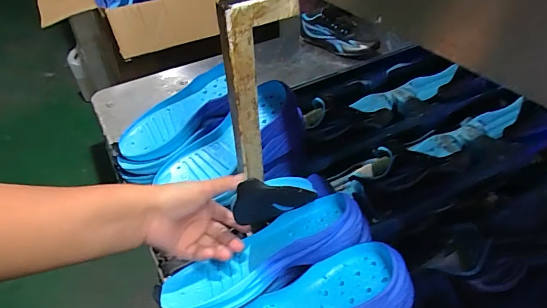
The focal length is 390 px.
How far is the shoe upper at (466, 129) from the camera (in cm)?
78.7
